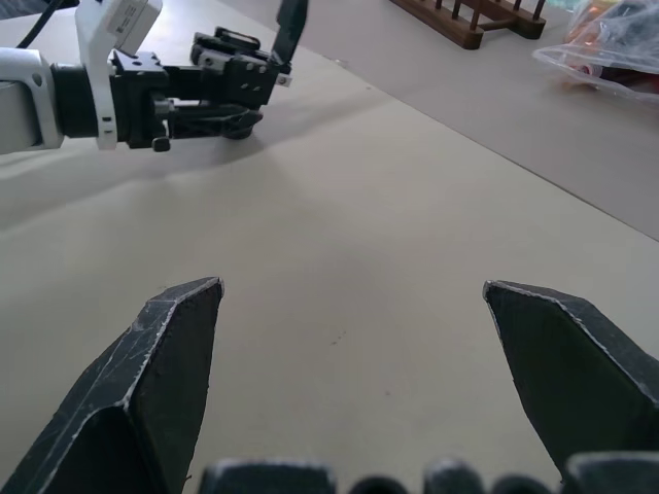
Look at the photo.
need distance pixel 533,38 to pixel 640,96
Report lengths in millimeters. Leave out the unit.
191

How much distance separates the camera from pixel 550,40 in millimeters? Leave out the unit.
501

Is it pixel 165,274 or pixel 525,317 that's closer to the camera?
pixel 525,317

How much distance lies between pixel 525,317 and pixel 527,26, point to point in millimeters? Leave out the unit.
548

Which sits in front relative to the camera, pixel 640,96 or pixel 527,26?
pixel 640,96

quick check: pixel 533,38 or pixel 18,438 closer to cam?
pixel 18,438

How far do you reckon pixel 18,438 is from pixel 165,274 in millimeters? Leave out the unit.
103

